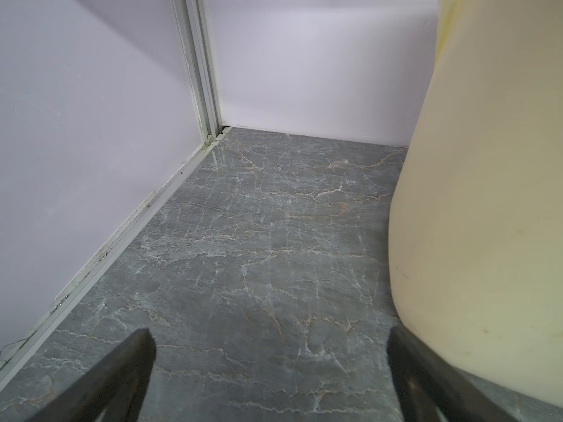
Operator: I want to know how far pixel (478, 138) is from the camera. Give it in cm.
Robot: Depth: 10.5 cm.
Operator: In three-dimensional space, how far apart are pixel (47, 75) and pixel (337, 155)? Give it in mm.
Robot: Roughly 356 mm in a straight line.
